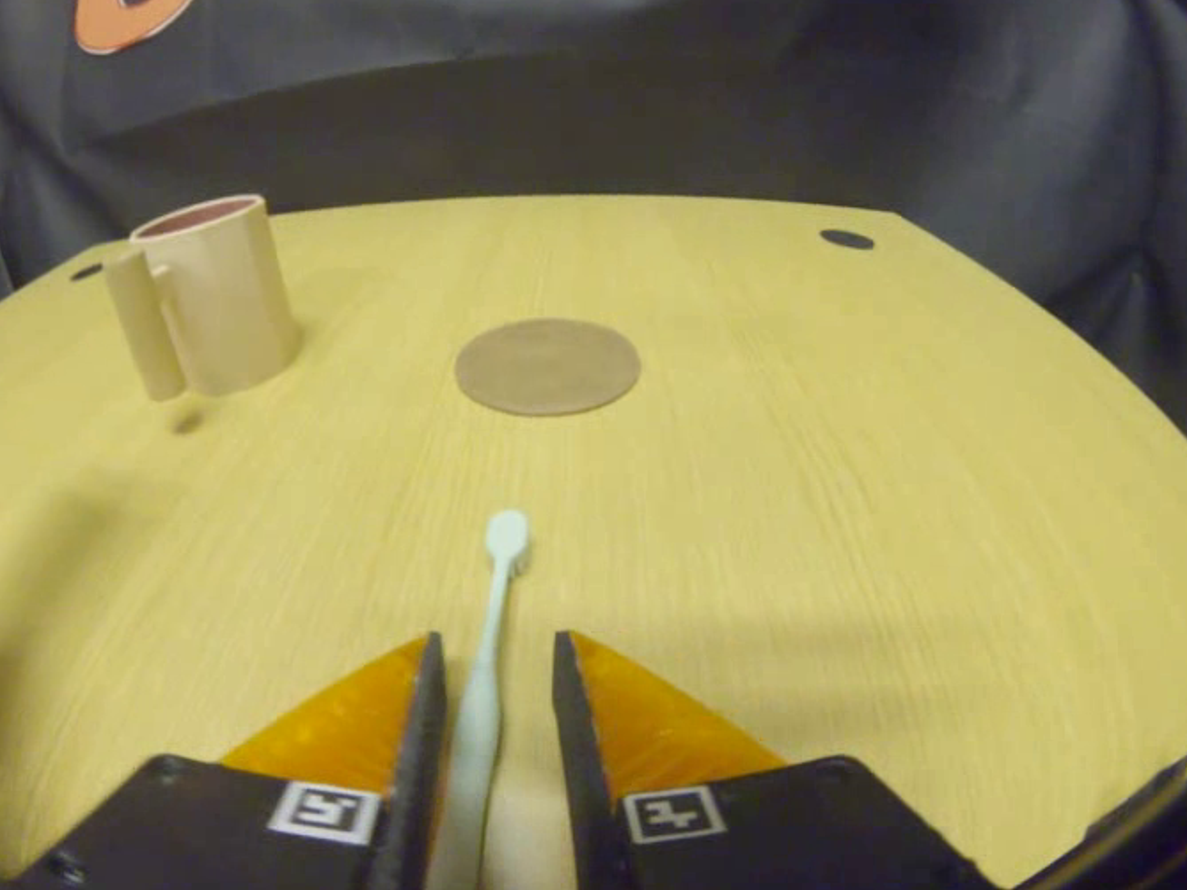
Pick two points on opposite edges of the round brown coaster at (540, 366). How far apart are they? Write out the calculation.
Real size ≈ 9.6 cm
Opposite edges: (456, 367), (639, 367)
Size in pixels = 639 − 456 = 183 px
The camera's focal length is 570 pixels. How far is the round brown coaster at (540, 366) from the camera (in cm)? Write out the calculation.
Depth = focal length × real size / size in pixels = 570 × 9.6 / 183 = 29.9 cm
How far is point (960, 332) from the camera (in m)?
0.309
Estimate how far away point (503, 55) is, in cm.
49.8
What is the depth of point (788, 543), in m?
0.181
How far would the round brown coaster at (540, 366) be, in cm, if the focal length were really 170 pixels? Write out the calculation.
Depth = focal length × real size / size in pixels = 170 × 9.6 / 183 = 8.9 cm
